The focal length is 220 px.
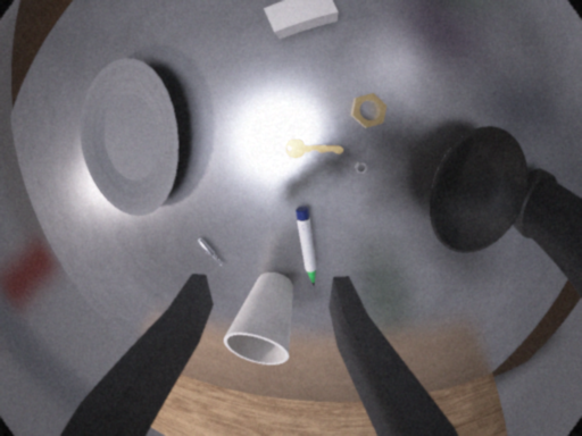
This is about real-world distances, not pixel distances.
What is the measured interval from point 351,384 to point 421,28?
2.152 feet

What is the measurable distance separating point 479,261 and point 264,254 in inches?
11.10

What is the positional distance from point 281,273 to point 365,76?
228 mm

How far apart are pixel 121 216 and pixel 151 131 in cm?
16.3

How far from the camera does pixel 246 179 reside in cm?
21.0

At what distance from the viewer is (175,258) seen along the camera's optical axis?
0.285m

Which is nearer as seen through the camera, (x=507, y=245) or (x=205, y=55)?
(x=205, y=55)

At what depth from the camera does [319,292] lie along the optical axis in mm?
268

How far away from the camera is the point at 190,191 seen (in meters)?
0.226

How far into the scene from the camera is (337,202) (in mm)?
206

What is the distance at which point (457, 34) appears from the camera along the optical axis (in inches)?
4.13

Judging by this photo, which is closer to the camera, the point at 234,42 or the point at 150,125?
the point at 234,42

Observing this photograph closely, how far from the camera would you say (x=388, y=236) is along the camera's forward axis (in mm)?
215

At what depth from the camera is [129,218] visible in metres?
0.267

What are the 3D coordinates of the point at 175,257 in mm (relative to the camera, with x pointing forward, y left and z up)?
(283, 167, -57)

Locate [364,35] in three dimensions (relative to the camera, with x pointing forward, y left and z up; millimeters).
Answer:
(129, -60, 151)
